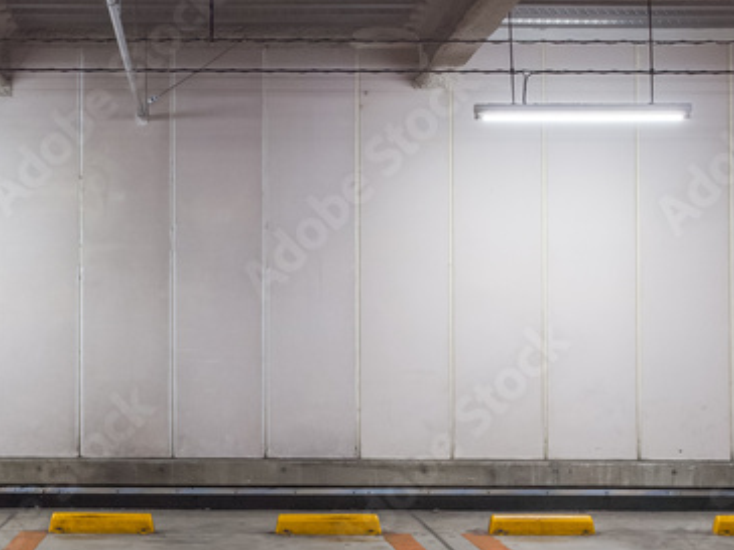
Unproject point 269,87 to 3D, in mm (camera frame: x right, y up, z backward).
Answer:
(-1064, 1959, -10864)

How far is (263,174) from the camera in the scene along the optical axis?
10753 millimetres

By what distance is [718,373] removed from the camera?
11260 millimetres

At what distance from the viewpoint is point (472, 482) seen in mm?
10589

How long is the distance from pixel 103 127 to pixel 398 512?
5.05 m

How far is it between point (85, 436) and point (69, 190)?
2593 millimetres

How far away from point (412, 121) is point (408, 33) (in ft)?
2.94

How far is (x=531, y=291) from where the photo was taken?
11.0 meters

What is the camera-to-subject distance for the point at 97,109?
34.9 ft

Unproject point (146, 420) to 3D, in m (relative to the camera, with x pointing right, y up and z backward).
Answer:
(-2.31, -1.51, -10.33)

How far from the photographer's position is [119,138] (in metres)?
10.6

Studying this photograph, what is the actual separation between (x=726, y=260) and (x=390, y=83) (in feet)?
13.1

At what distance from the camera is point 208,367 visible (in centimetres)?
1047

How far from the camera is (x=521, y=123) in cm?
1110

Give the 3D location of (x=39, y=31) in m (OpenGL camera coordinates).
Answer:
(-3.43, 2.55, -10.49)

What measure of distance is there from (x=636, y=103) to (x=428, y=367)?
345 cm

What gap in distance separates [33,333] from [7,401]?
77 cm

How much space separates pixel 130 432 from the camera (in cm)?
1031
